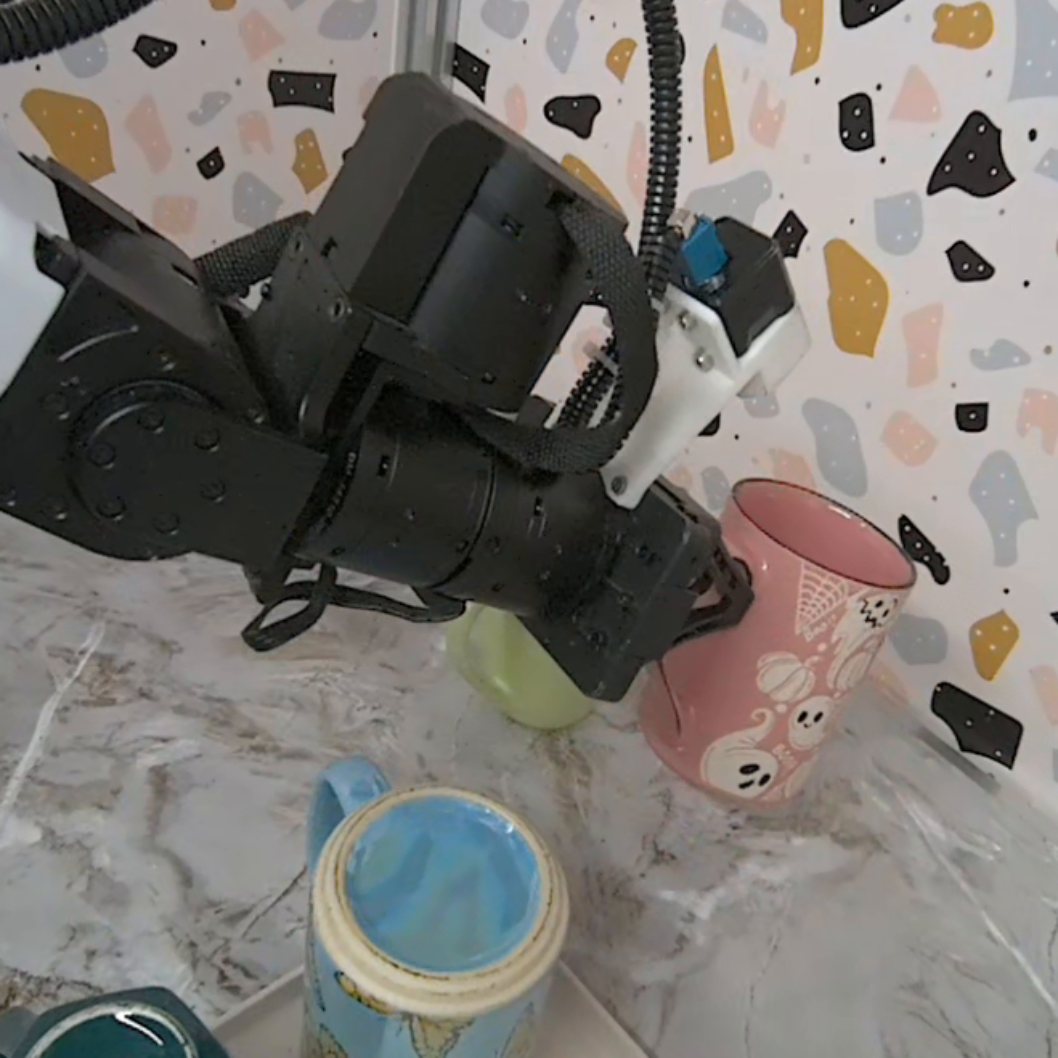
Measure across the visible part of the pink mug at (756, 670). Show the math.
True span ~ 13.7 cm
Edge pixels: (698, 787), (840, 502)
Apparent span = sqrt((840 - 698)**2 + (787 - 502)**2) = 318 px
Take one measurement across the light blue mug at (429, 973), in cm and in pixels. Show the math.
True span ~ 7.5 cm
Edge pixels: (306, 970), (550, 976)
Apparent span = sqrt((550 - 306)**2 + (976 - 970)**2) = 244 px
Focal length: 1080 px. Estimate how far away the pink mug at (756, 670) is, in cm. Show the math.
Distance = focal length * true span / apparent span = 1080 * 13.7 / 318 = 46.5 cm
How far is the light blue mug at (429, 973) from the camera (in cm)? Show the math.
Distance = focal length * true span / apparent span = 1080 * 7.5 / 244 = 33.2 cm
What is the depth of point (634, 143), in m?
0.690
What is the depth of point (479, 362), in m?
0.287
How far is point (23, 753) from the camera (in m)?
0.506
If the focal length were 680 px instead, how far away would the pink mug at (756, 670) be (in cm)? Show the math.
Distance = focal length * true span / apparent span = 680 * 13.7 / 318 = 29.3 cm
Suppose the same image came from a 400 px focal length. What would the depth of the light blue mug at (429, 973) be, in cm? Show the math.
Distance = focal length * true span / apparent span = 400 * 7.5 / 244 = 12.3 cm
